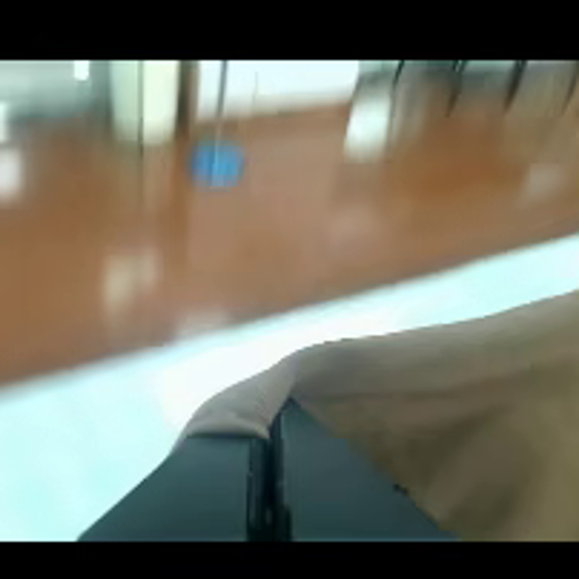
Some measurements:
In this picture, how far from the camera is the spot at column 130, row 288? 102.8 centimeters
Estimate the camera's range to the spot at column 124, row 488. 76.8 centimeters
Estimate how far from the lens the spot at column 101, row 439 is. 81.3 centimeters
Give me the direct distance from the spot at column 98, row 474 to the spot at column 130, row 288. 33.1 centimeters
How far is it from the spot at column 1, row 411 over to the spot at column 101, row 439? 12.7 centimeters
